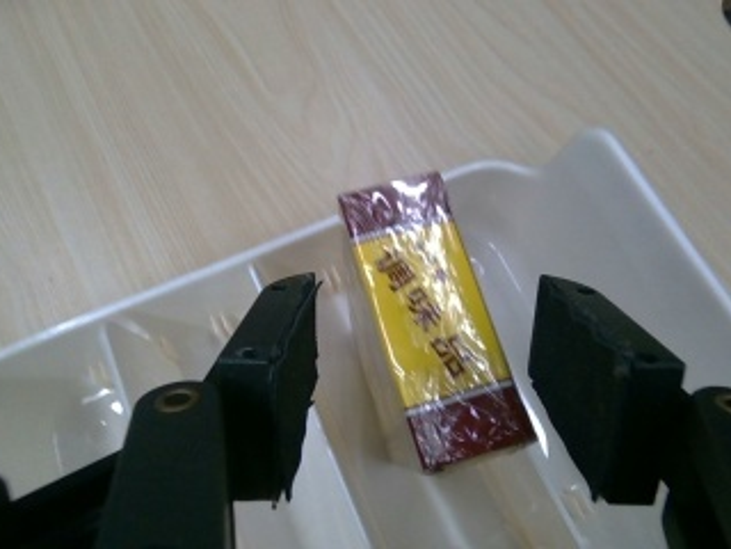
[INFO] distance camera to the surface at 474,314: 101 millimetres
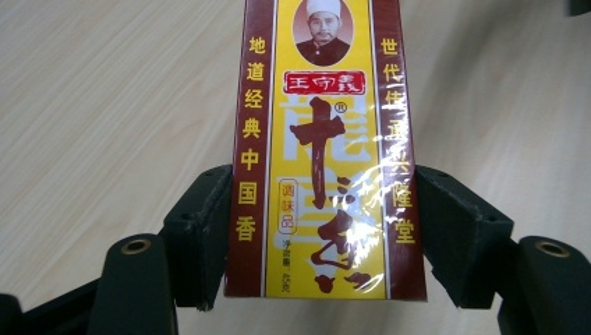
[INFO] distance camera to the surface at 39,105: 243 millimetres
